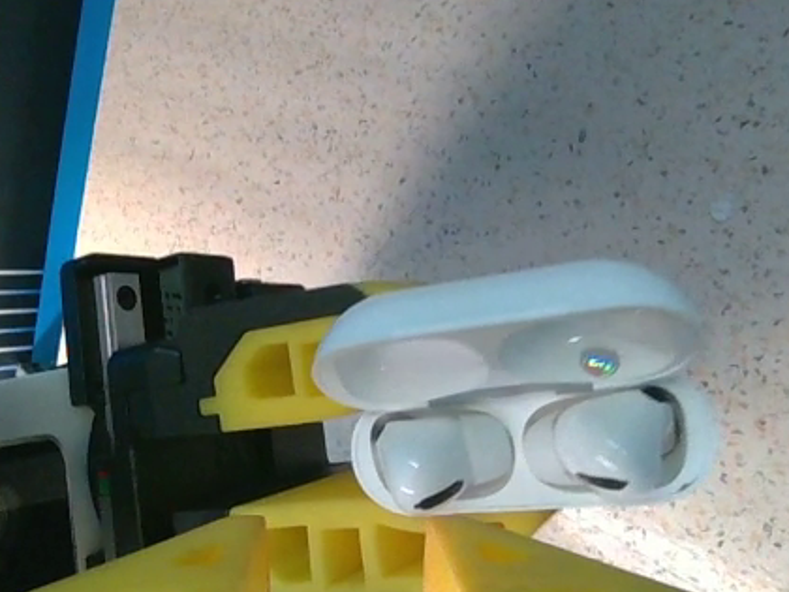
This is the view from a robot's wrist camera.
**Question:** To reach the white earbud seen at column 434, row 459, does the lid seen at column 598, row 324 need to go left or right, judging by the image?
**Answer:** left

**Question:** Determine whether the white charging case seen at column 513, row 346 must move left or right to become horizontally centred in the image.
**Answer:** left

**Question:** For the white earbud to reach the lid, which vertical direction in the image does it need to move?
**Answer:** up

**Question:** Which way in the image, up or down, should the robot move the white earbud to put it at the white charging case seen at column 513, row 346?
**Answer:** up

